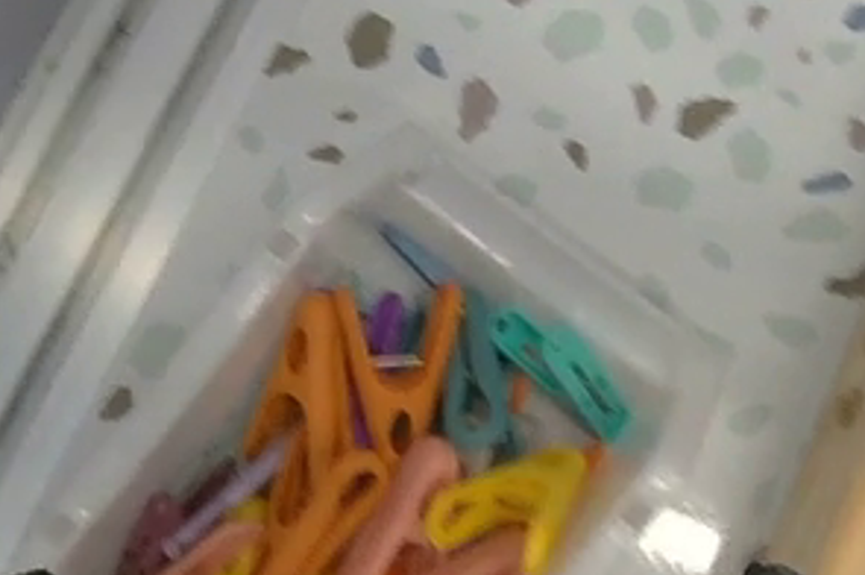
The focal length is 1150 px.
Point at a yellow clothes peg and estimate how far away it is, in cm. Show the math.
Position in the image: (538, 488)
Opposite edges: (460, 483), (566, 517)
Apparent size = √((566 - 460)² + (517 - 483)²) = 111 px
Actual size ≈ 3.1 cm
Distance from the camera = focal length · actual size / apparent size = 1150 · 3.1 / 111 = 32.1 cm
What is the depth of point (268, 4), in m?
0.380
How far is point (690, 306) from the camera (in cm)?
36.7
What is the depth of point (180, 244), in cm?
36.6
